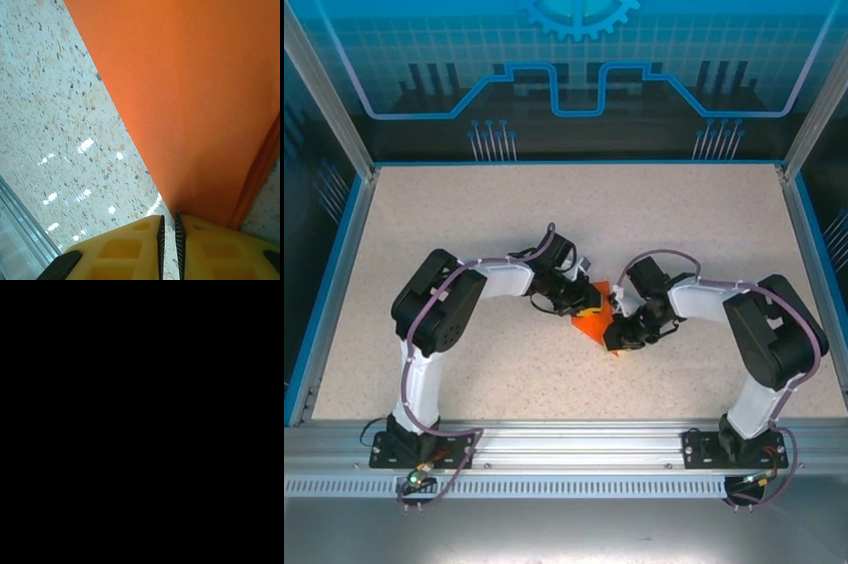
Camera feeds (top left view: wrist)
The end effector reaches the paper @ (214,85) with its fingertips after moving 1.1 centimetres right, 5.8 centimetres up and 0.8 centimetres back.
